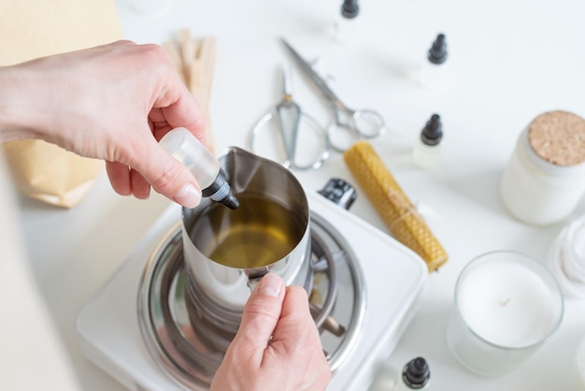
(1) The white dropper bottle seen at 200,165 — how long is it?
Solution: 67 mm
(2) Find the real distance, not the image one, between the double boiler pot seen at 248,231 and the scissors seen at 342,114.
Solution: 194 mm
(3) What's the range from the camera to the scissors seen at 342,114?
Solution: 940 mm
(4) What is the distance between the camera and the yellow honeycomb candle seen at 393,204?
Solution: 866 mm
